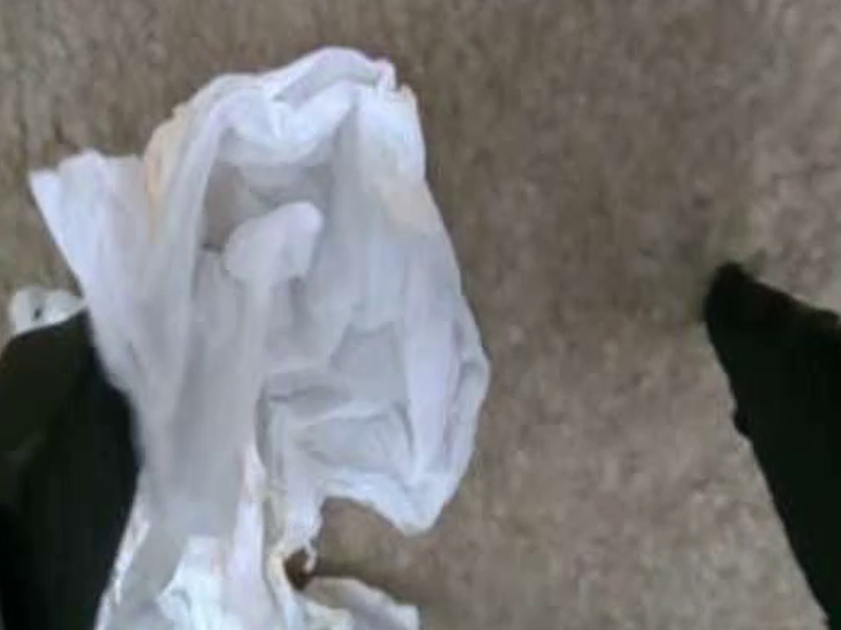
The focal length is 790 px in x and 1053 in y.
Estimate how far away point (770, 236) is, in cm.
11.5
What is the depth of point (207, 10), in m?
0.107
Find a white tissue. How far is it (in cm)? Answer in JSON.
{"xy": [266, 265], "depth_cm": 11.3}
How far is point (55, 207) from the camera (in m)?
0.111
